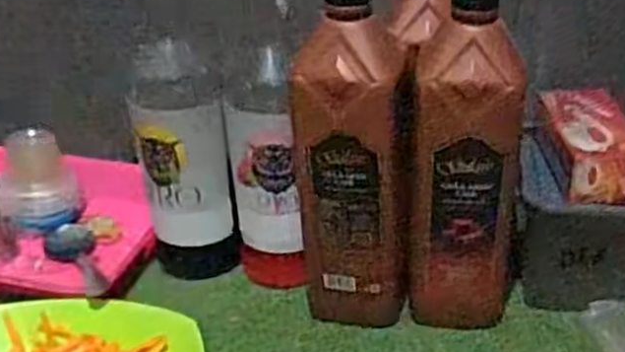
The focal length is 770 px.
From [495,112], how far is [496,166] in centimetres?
3.9

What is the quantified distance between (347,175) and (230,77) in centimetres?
13.1

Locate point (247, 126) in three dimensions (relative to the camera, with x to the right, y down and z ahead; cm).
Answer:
(-4.7, -3.6, 59.6)

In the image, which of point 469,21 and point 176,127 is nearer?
point 469,21

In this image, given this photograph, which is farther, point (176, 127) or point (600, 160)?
point (176, 127)

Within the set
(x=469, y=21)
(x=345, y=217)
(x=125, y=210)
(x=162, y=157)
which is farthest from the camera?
(x=125, y=210)

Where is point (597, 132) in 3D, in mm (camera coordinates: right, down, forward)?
(213, -33, 550)

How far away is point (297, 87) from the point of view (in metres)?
0.503

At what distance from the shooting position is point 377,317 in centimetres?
58.3

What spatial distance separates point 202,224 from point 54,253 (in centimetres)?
14.4

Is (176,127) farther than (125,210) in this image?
No

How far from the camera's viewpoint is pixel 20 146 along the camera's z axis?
696mm

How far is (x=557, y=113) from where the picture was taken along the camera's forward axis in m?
0.579

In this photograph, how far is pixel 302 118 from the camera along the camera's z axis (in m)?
0.513

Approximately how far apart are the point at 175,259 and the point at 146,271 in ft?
0.091

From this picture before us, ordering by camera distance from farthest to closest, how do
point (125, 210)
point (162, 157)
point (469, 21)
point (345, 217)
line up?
point (125, 210) → point (162, 157) → point (345, 217) → point (469, 21)

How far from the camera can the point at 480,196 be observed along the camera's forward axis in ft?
1.675

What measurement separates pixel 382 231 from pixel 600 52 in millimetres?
1200

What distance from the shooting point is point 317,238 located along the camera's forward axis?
1.827 feet

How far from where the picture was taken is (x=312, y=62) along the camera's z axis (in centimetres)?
49.3

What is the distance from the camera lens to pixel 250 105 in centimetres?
59.0

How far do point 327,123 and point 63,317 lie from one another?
0.800ft

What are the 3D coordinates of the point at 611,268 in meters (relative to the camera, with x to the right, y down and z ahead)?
(0.221, 0.068, 0.539)
